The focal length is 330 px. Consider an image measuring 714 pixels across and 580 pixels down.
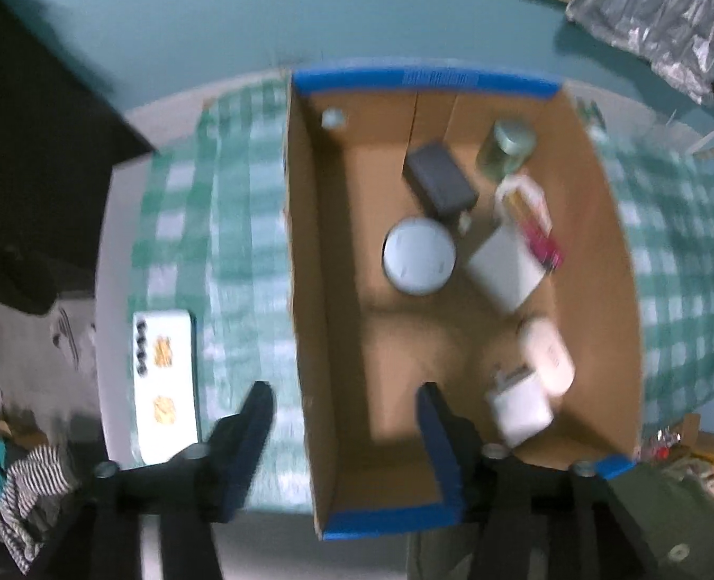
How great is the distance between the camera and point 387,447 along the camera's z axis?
251 mm

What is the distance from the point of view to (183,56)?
53.8cm

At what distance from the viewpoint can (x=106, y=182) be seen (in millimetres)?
634

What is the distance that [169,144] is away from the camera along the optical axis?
858mm

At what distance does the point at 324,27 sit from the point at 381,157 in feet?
1.70

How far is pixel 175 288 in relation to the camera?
0.925ft

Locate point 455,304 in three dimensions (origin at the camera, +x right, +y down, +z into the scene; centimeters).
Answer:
(8.5, 1.2, 27.1)

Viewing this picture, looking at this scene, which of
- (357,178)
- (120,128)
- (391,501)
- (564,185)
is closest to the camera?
(391,501)

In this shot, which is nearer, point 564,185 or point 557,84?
point 557,84

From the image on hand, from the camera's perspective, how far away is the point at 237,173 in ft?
0.98

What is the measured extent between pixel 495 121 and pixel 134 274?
38.9 centimetres

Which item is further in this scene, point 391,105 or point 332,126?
point 332,126

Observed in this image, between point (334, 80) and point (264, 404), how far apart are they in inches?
8.56

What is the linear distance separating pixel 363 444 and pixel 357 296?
0.13 metres

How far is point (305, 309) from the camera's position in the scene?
0.19 metres

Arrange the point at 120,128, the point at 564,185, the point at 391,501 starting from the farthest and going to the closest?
the point at 120,128
the point at 564,185
the point at 391,501

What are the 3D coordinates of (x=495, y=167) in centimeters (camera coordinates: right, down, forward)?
(12.7, -11.3, 26.5)

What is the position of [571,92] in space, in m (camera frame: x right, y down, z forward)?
(0.627, -0.578, 0.660)

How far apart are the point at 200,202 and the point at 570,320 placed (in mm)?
371

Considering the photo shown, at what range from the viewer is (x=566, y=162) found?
0.22m

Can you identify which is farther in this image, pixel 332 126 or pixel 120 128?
pixel 120 128

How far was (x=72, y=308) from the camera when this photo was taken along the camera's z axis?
101.3 cm

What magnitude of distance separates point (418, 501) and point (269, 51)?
2.773 ft
